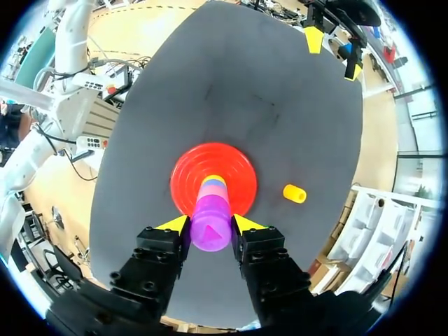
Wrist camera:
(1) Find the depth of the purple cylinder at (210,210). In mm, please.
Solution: 112 mm
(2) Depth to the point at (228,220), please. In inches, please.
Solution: 4.4 in
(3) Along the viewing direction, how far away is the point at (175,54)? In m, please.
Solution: 0.286 m
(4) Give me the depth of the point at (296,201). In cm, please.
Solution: 25.9 cm
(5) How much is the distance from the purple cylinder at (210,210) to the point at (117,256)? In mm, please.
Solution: 427 mm
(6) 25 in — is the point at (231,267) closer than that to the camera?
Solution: yes
